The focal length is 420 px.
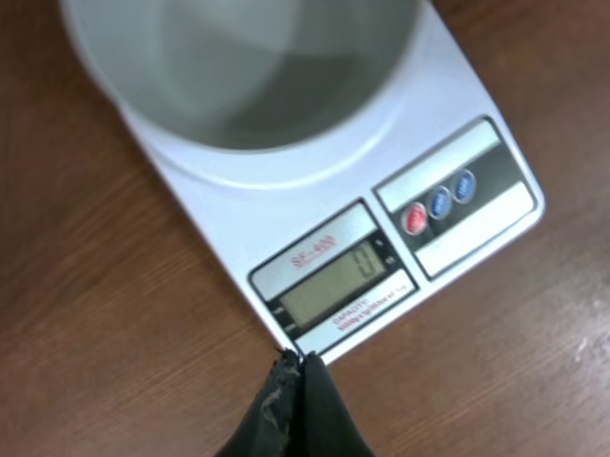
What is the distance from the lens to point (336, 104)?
171 mm

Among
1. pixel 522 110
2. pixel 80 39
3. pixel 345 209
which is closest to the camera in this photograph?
pixel 80 39

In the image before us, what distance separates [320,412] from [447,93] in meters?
0.177

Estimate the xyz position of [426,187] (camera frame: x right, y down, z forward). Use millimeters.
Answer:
(59, -20, 205)

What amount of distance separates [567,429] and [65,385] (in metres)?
0.277

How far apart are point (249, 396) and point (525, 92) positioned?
222mm

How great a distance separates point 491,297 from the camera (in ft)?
0.746

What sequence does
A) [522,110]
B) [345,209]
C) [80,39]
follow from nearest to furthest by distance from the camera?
[80,39] < [345,209] < [522,110]

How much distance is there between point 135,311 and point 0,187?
97mm

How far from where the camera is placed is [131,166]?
0.732ft

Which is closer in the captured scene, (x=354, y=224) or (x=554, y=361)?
(x=354, y=224)

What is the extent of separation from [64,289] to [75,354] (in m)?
0.035

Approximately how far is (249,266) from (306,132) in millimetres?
79

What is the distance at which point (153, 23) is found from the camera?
176 millimetres

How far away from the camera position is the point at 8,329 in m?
0.224

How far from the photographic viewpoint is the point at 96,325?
0.225 meters

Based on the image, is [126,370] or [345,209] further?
[126,370]

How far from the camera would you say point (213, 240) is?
201 millimetres

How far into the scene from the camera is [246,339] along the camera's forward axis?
226 millimetres

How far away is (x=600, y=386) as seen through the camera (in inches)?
9.05

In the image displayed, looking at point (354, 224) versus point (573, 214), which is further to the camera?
point (573, 214)

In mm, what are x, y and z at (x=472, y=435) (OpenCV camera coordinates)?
(92, 114, 229)

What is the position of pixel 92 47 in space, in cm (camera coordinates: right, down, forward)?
(-7.0, -5.9, 13.7)
